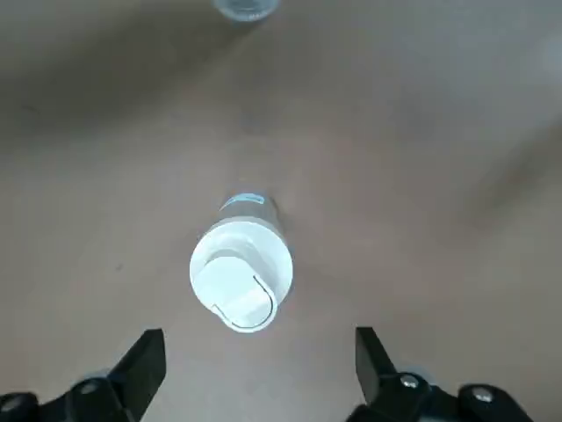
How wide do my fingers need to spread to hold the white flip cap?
Around 5.8 cm across.
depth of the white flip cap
Roughly 16.5 cm from the viewpoint.
